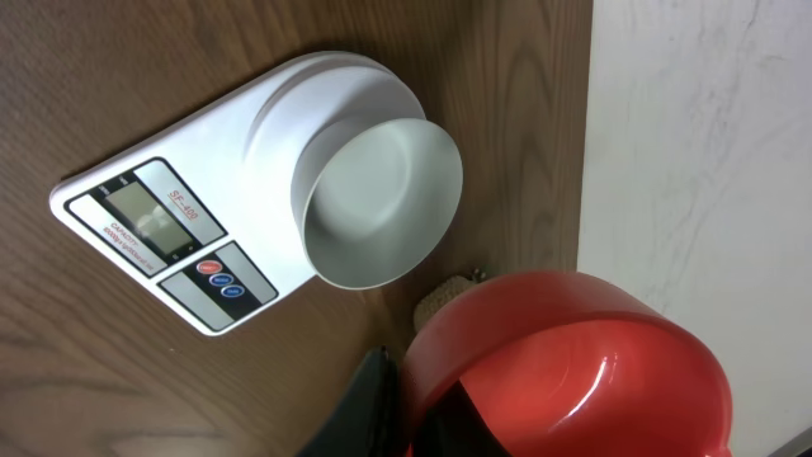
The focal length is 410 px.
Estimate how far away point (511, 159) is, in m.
0.453
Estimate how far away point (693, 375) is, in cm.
9.0
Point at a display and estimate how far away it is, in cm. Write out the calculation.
Location: (131, 198)
Edges: (121, 189), (177, 249)
Apparent size = √((177 − 121)² + (249 − 189)²) = 82 px
Physical size ≈ 4.9 cm
Distance = focal length × physical size / apparent size = 410 × 4.9 / 82 = 24.5 cm
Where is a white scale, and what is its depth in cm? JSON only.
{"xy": [179, 207], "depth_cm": 24.4}
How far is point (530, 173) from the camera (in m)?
0.491
